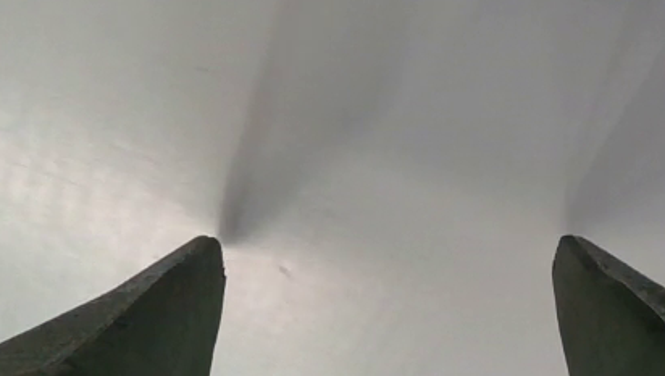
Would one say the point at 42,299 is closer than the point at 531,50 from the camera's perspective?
No

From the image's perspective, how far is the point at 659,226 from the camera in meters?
0.15

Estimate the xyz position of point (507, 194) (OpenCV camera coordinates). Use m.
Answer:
(0.039, 0.001, 0.150)

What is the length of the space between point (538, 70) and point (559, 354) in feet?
0.24

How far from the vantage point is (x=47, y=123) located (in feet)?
0.49

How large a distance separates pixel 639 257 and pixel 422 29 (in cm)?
7.4

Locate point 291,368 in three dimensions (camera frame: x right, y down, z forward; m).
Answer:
(-0.010, 0.045, 0.175)

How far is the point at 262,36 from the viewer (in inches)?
5.46

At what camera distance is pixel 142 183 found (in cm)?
15.5

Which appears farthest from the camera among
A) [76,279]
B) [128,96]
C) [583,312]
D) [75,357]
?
[76,279]

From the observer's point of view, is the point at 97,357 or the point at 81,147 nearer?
the point at 97,357

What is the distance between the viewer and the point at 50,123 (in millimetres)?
150

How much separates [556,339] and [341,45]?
0.291 ft

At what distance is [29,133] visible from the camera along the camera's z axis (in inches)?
5.97

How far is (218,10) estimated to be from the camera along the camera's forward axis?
0.14 m

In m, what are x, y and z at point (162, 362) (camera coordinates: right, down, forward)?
(-0.026, 0.027, 0.111)

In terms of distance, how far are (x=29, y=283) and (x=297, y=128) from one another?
0.07 metres

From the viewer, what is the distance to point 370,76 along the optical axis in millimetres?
141

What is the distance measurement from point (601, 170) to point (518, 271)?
0.099 ft

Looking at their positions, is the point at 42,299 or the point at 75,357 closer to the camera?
the point at 75,357

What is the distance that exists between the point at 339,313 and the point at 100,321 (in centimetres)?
7.7

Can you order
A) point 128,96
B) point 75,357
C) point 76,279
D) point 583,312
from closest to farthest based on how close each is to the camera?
point 75,357
point 583,312
point 128,96
point 76,279

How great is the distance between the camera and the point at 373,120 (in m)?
0.14
